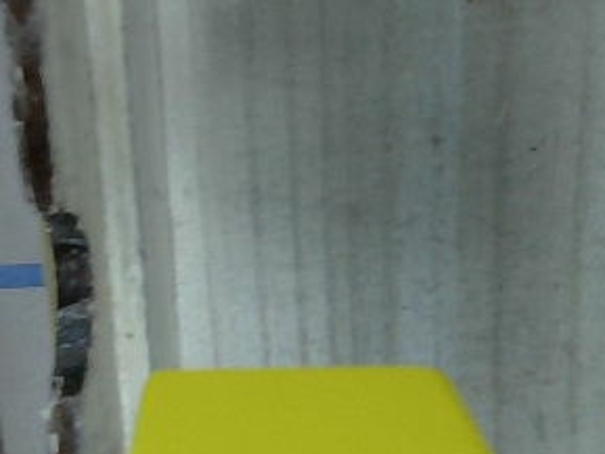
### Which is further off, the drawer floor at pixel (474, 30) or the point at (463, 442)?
the drawer floor at pixel (474, 30)

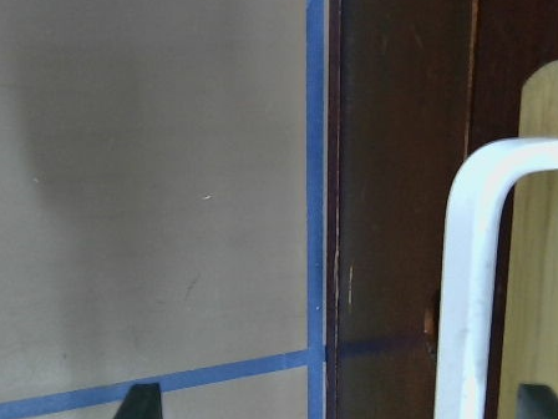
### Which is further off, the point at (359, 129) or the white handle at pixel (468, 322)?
the point at (359, 129)

